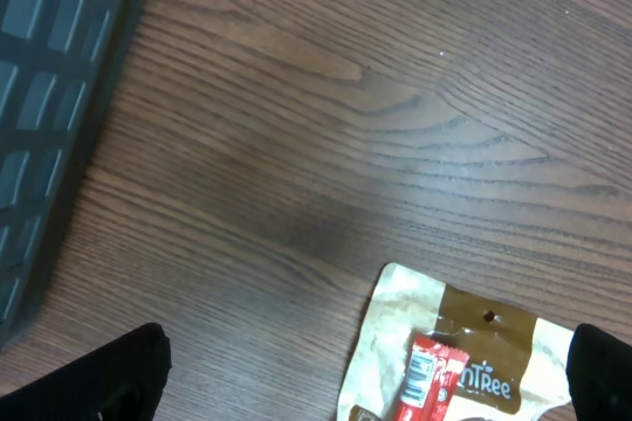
Question: Which way — right or left — should the gripper move to back off from the red wrapper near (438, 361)?
Answer: Left

Question: Would the gripper's fingertips be past the brown snack pouch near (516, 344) after a 5 cm push forward? Answer yes or no.
Answer: No

Question: Sideways direction to move the gripper toward the brown snack pouch?
Answer: Right

